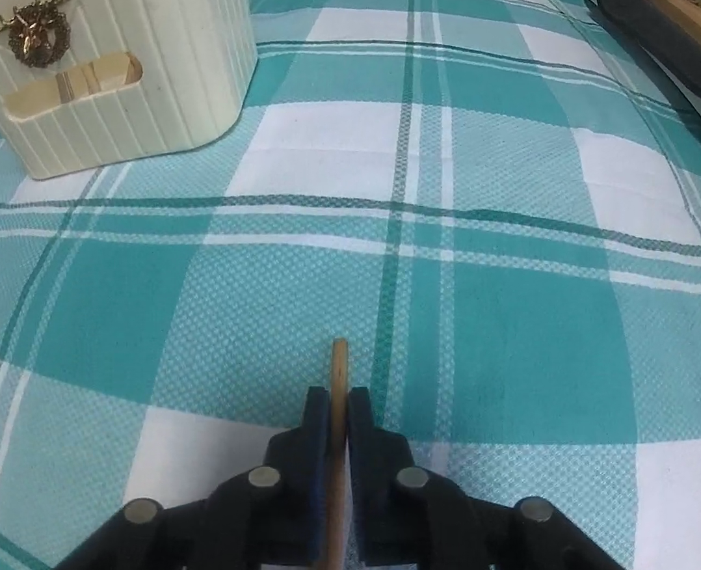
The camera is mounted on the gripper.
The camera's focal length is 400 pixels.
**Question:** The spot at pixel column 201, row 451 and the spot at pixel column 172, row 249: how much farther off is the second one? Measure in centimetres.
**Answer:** About 4.3 centimetres.

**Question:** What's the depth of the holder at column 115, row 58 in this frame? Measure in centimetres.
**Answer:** About 13.8 centimetres.

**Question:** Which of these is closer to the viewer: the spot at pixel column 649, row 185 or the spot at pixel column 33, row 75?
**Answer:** The spot at pixel column 33, row 75.

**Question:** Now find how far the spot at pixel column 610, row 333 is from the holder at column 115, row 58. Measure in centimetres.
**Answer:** About 24.3 centimetres.

